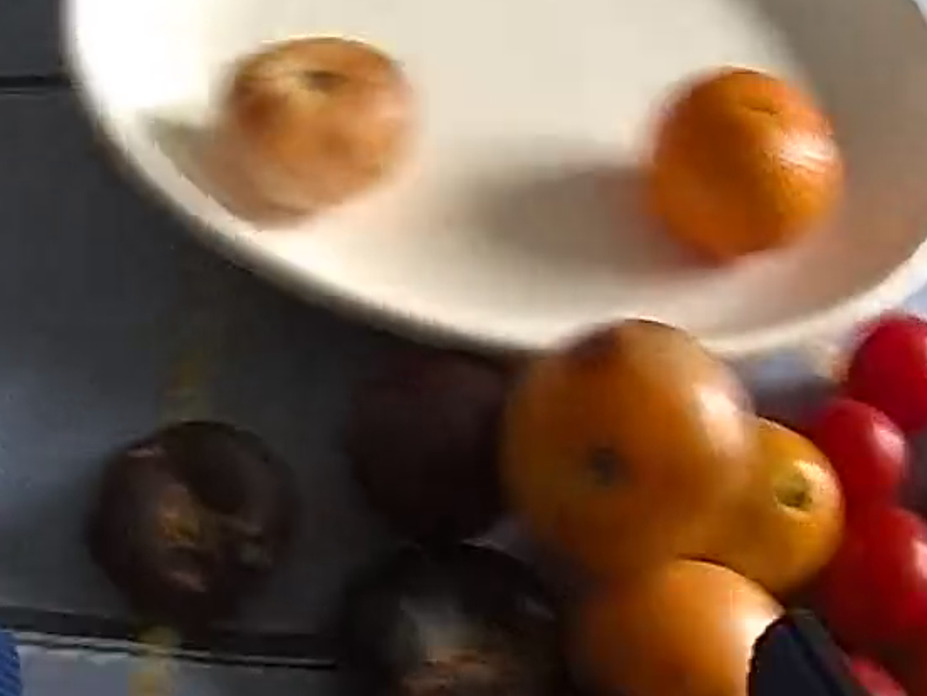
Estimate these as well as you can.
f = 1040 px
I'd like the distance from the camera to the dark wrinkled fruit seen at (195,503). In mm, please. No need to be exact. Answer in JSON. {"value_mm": 196}
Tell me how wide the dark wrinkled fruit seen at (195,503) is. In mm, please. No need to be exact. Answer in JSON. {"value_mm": 40}
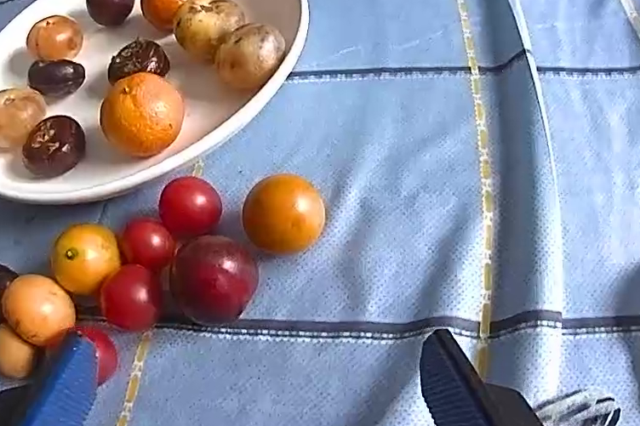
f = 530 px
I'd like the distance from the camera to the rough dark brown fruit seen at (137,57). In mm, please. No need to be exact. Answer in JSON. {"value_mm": 316}
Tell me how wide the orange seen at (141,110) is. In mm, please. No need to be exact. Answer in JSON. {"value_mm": 45}
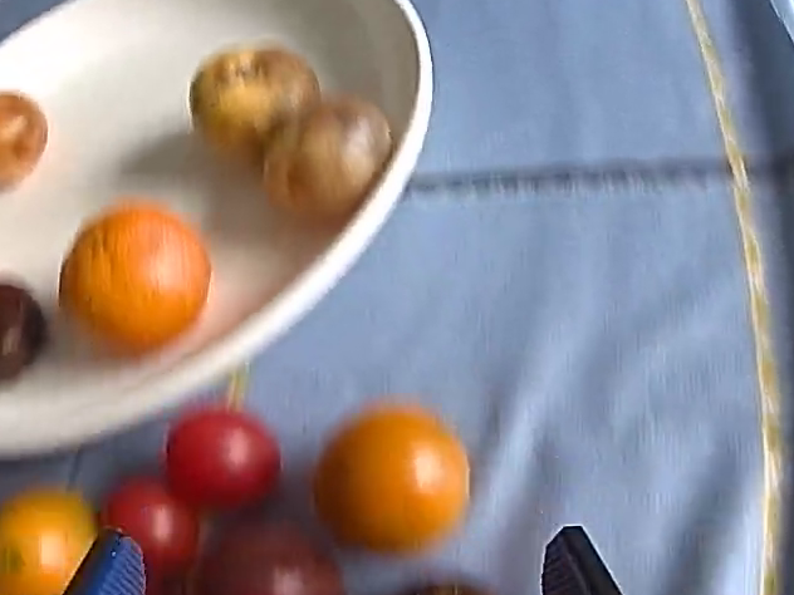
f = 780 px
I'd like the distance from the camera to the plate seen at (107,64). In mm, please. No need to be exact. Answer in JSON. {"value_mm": 345}
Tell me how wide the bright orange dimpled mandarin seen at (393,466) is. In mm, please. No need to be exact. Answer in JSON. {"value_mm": 37}
